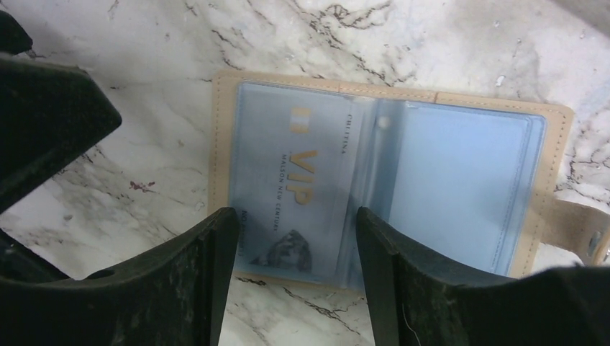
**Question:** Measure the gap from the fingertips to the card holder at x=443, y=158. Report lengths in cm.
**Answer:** From the fingertips, the distance to the card holder at x=443, y=158 comes to 7.4 cm.

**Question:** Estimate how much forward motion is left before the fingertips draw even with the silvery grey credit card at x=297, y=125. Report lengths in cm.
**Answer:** The along-axis distance from the fingertips to the silvery grey credit card at x=297, y=125 works out to 3.2 cm.

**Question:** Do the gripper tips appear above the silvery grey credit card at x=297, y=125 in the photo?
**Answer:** No.

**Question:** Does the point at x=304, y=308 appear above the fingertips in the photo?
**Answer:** No.

